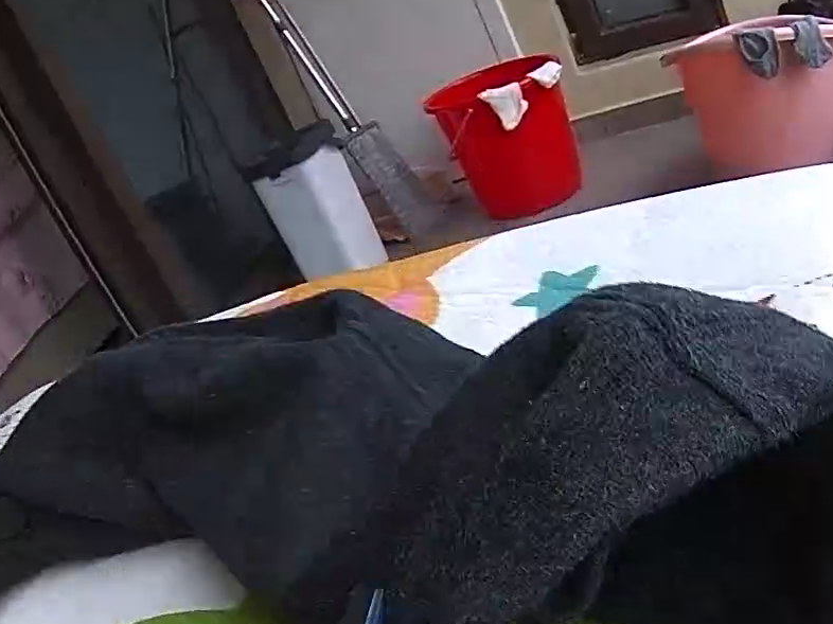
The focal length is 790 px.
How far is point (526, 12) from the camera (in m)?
1.949
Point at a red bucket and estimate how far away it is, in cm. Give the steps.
Location: (523, 170)
Edge pixels: (458, 161), (567, 118)
Size in pixels = √((567 − 458)² + (161 − 118)²) = 117 px
True size ≈ 27.5 cm
Distance = focal length × true size ÷ size in pixels = 790 × 27.5 ÷ 117 = 185.7 cm
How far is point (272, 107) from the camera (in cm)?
216.4
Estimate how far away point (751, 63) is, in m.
1.214
